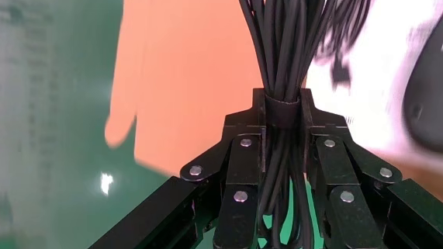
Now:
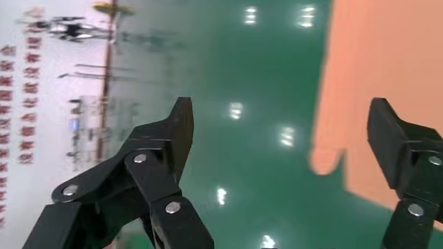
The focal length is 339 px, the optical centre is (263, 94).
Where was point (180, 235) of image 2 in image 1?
on the gripper
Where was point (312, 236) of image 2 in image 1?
hidden
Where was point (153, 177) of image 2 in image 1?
on the gripper
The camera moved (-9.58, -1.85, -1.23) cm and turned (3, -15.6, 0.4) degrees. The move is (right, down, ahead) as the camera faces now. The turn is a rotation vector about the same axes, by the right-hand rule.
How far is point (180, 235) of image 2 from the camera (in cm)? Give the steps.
In image 1: it moves with the camera, so can't triangulate
Depth by eye ≈ 8.1 cm
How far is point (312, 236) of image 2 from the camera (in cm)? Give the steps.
In image 1: hidden, so can't triangulate
Depth by eye ≈ 48.9 cm
